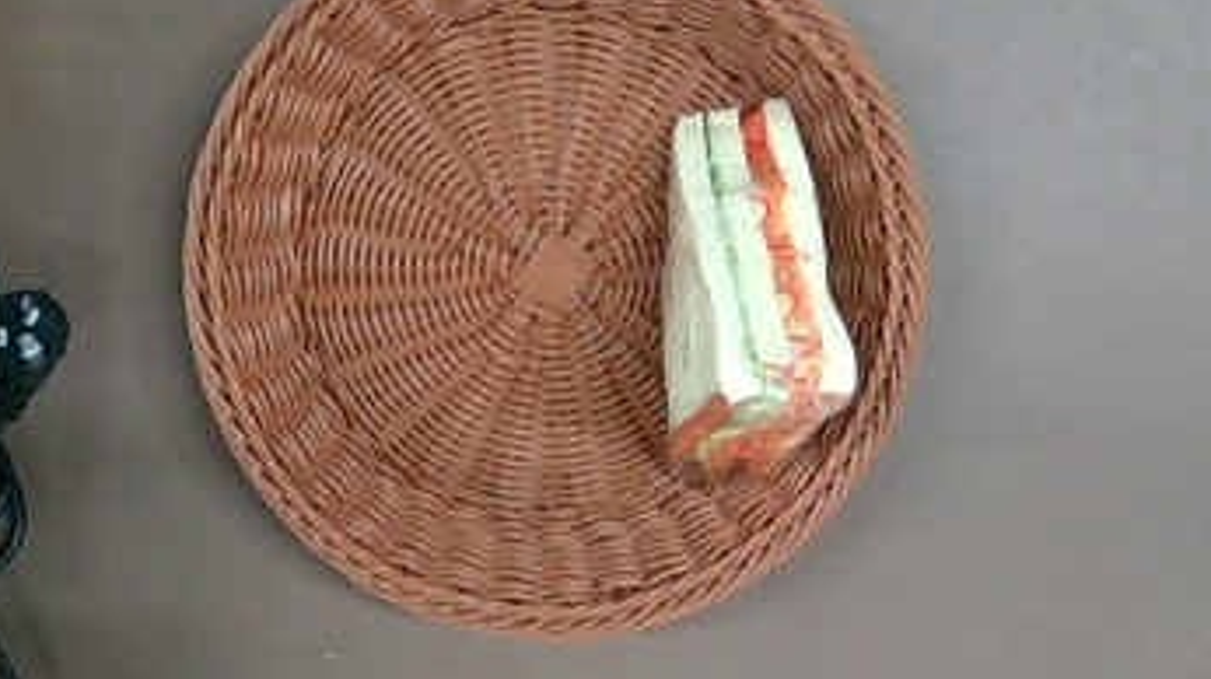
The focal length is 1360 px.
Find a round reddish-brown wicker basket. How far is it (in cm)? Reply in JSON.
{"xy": [400, 250], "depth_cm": 57.4}
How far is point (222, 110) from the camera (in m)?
0.527
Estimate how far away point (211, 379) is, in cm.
54.8
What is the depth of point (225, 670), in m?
0.629
